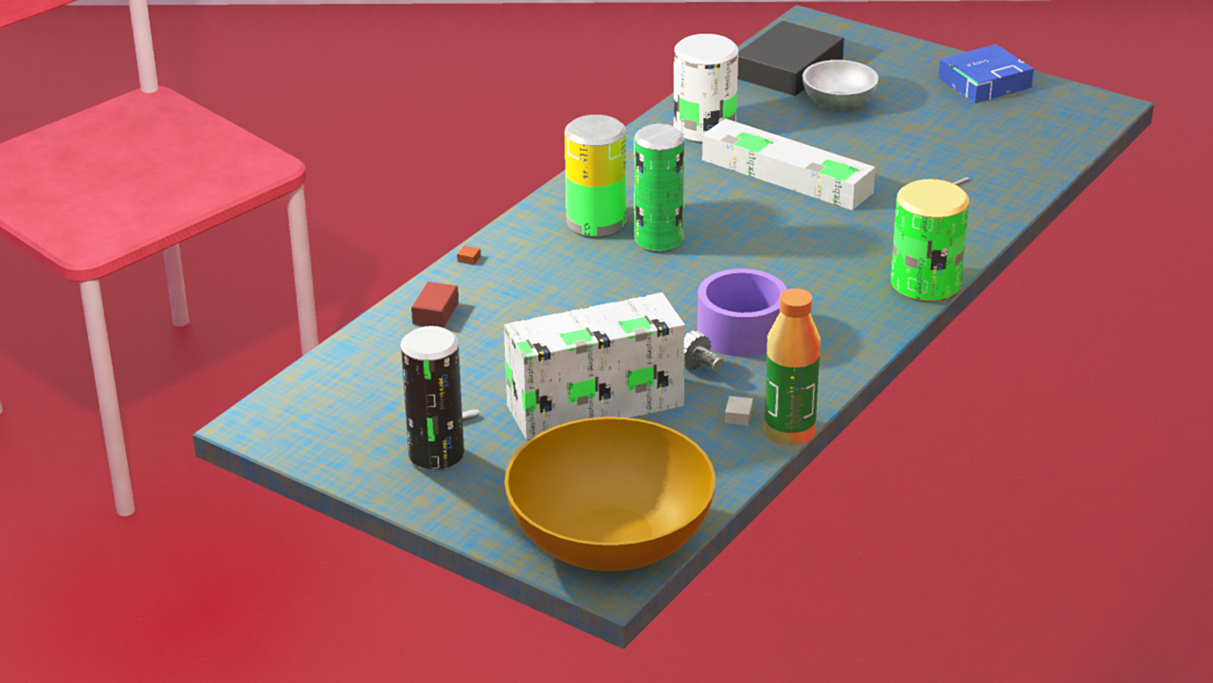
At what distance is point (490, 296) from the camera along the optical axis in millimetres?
2366

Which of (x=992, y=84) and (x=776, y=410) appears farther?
(x=992, y=84)

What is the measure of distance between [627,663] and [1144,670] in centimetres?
73.4

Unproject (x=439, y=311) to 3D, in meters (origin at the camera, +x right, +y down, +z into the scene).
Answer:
(-0.172, -0.031, 2.303)

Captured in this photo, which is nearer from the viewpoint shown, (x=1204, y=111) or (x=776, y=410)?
(x=776, y=410)

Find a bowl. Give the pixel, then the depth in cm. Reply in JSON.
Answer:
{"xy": [840, 84], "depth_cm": 274.2}

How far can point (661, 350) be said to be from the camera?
2150 mm

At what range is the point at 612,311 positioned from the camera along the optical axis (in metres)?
2.162

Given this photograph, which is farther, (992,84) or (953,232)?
(992,84)

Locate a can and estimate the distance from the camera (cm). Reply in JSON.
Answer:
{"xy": [432, 397], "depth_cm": 206.0}

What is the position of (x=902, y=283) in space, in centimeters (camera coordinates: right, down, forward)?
(31.1, -6.1, 234.9)

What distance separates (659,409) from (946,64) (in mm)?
787

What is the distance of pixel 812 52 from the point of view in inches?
108.88

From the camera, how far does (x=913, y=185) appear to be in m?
2.334

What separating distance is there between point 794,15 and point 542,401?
0.979 meters

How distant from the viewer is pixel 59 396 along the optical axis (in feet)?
12.341

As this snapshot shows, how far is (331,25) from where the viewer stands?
4938mm

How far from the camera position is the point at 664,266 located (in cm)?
241.4

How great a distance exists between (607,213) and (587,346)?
35.9 cm
